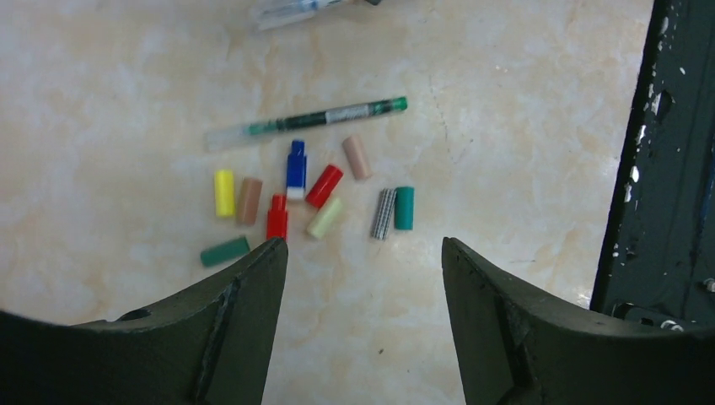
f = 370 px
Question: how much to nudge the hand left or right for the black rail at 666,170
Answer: 23.5cm to the right

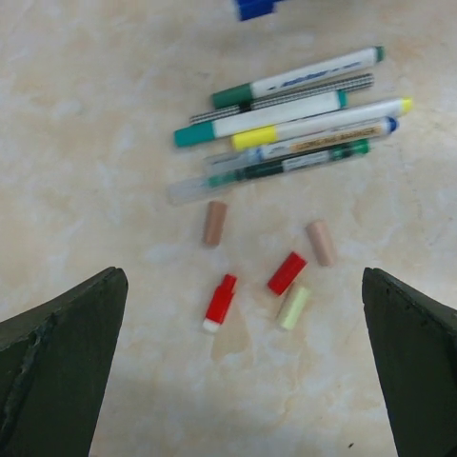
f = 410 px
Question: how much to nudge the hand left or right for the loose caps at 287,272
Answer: 3.0cm to the right

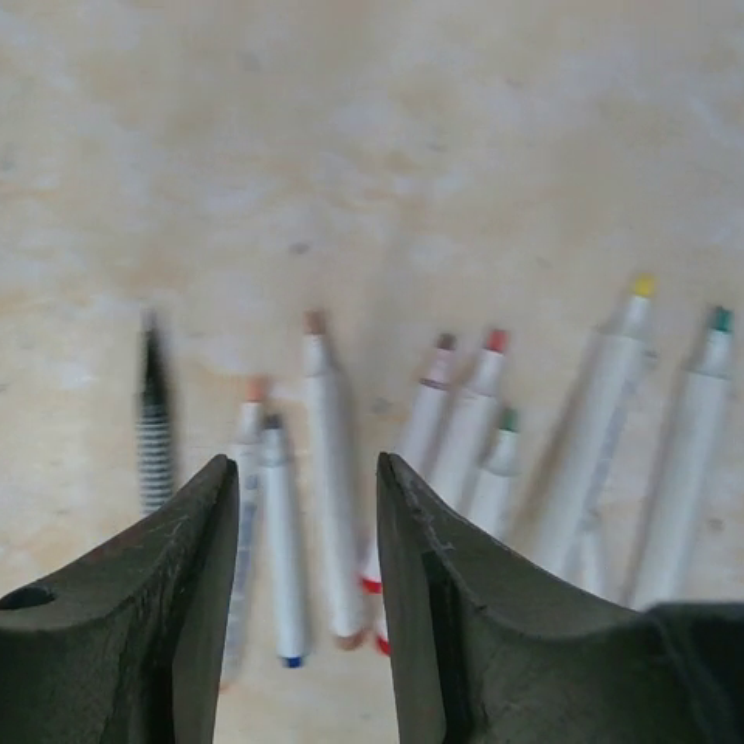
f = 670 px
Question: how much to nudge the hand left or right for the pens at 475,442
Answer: 5.1cm to the right

